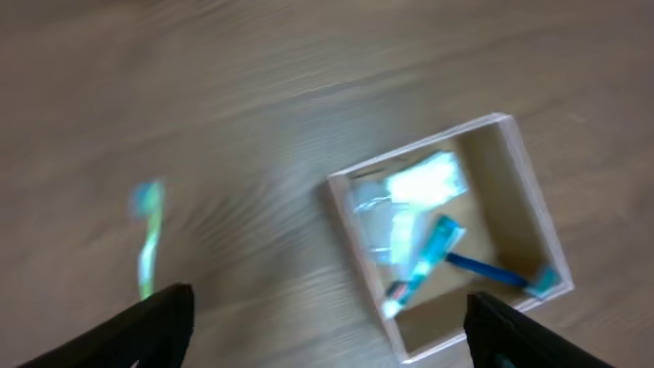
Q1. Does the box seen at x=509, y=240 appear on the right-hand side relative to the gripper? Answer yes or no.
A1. yes

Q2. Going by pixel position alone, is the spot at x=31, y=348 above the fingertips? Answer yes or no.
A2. no

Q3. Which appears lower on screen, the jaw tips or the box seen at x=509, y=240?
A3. the jaw tips

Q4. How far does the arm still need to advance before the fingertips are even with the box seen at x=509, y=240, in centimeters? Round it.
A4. 25

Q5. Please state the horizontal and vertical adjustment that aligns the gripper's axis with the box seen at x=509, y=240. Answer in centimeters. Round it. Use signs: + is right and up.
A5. (21, -16)

